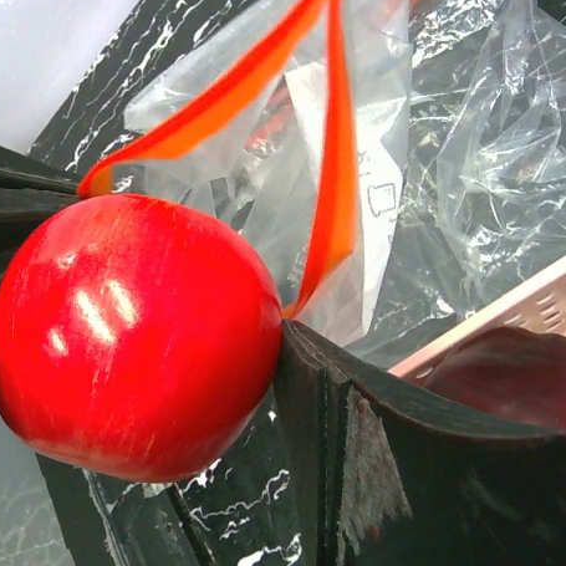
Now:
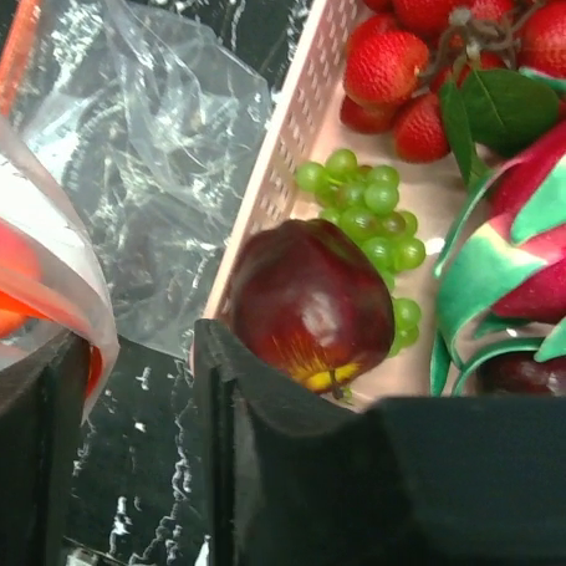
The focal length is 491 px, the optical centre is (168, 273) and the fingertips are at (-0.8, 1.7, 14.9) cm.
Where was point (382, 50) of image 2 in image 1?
out of view
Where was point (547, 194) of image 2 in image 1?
out of view
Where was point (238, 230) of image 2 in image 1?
[490, 311]
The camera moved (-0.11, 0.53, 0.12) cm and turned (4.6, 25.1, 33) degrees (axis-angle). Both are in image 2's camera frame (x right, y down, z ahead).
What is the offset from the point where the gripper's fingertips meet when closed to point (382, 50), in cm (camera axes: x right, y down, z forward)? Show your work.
Same point in image 1: out of view, so can't triangulate
Estimated depth ~ 23.3 cm
Right of the camera ~ 10.3 cm
Down from the camera ~ -10.7 cm
From the fingertips = (right, down, depth) - fingertips = (10.3, -10.7, 23.3) - (-0.8, 1.7, 14.9) = (11.1, -12.4, 8.4) cm
Between the fingers? no
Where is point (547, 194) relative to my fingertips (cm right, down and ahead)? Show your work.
Same point in image 1: out of view, so can't triangulate
Estimated depth ~ 19.7 cm
Right of the camera ~ 15.4 cm
Down from the camera ~ -3.2 cm
From the fingertips = (right, down, depth) - fingertips = (15.4, -3.2, 19.7) - (-0.8, 1.7, 14.9) = (16.2, -4.9, 4.8) cm
Between the fingers? no
